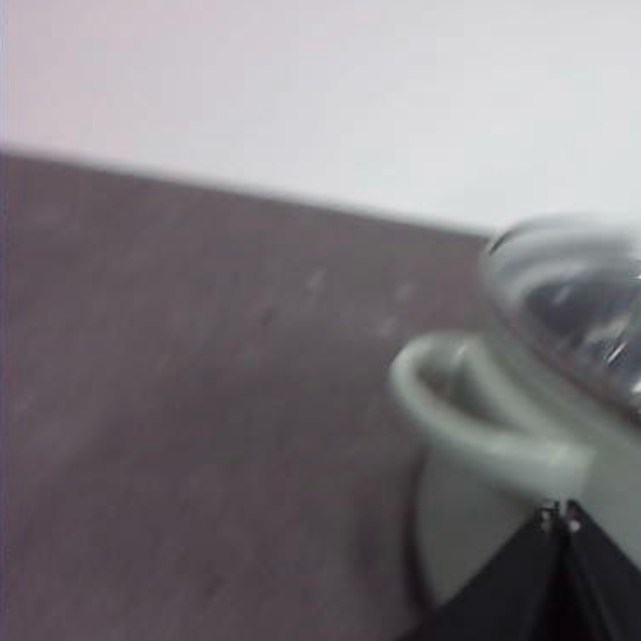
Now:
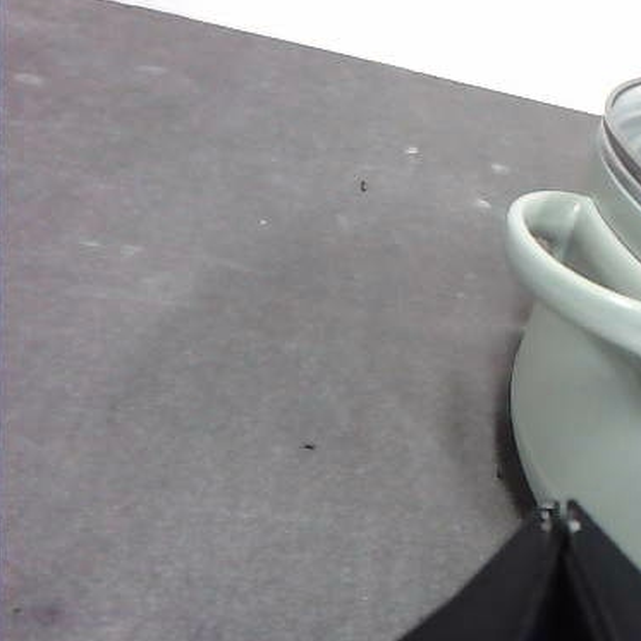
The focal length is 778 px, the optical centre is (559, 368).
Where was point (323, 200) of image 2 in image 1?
[226, 336]
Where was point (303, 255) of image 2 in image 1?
[206, 392]
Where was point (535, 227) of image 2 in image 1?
[422, 373]
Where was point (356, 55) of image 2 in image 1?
[257, 191]
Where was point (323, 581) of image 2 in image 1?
out of view
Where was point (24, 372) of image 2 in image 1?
out of view
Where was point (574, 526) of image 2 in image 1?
on the gripper
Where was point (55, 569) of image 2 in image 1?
out of view
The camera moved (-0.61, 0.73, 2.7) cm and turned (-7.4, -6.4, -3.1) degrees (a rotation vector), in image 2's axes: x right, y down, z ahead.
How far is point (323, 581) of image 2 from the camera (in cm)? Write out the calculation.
In image 1: out of view, so can't triangulate
Depth ~ 24.8 cm
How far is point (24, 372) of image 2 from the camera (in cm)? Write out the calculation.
In image 1: out of view, so can't triangulate
Depth ~ 28.8 cm
